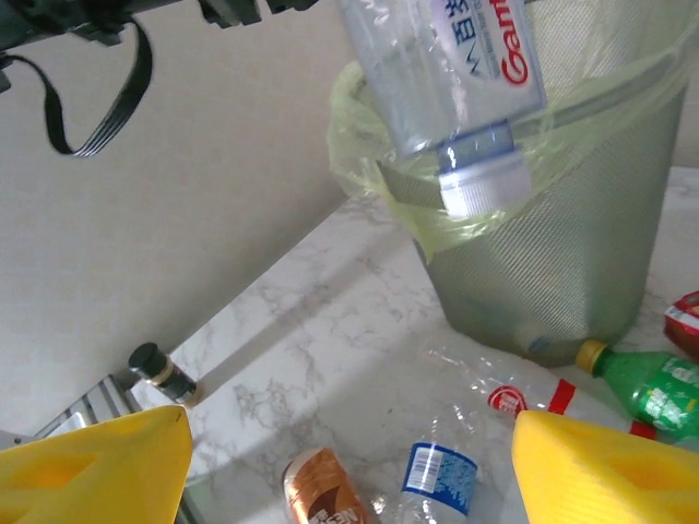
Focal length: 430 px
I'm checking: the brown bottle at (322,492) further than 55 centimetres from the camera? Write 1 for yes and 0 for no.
0
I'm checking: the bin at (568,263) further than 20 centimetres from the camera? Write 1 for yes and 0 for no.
1
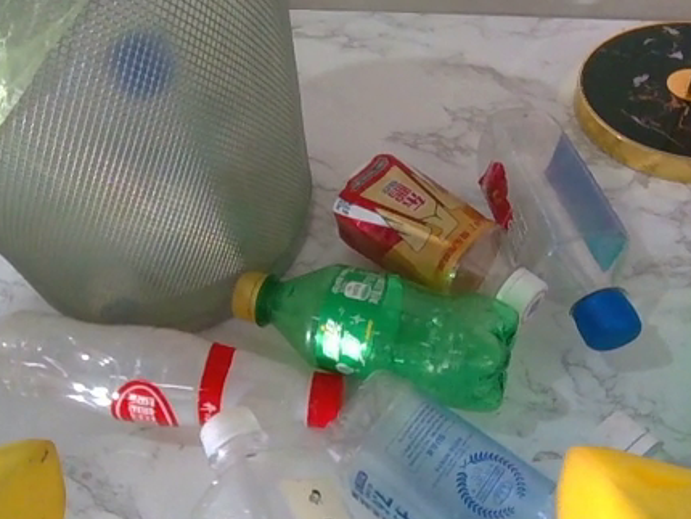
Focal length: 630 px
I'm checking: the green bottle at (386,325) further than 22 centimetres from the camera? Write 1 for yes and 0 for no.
1
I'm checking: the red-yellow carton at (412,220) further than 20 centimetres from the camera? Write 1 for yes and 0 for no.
1
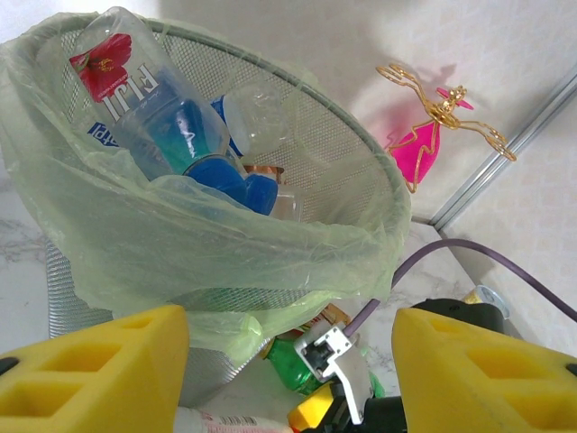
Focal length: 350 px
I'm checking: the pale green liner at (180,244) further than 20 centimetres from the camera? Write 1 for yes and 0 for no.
0
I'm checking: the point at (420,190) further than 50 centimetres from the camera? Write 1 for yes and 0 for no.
1
